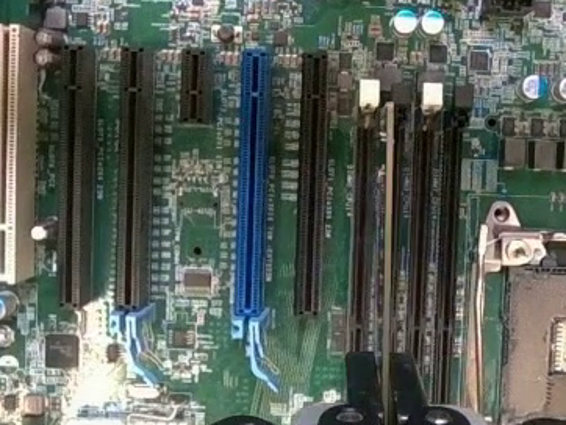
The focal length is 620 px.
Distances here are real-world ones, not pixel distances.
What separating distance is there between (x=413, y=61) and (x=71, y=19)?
121 mm

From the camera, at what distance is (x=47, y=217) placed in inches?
8.77

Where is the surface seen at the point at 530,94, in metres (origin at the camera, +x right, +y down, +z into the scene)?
(0.084, -0.040, 0.201)

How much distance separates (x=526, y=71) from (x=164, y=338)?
16.0cm

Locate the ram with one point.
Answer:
(390, 269)

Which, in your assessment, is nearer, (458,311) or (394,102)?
(394,102)

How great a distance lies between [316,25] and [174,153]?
0.067m

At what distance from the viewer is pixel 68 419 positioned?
22.9 cm

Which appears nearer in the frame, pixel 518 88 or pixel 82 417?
pixel 518 88

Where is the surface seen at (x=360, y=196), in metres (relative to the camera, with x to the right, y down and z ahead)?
(0.027, -0.006, 0.214)

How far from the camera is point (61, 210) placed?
216 millimetres

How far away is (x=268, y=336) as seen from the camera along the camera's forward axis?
0.731ft

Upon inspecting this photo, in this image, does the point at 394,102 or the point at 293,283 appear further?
the point at 293,283

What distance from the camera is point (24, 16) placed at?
218 mm

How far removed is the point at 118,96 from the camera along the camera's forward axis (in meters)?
0.219

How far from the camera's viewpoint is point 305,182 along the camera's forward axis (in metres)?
0.214

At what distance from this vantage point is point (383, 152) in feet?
0.693

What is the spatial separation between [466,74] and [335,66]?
1.83 inches

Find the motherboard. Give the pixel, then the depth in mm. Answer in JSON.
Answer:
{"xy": [210, 269], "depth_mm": 222}
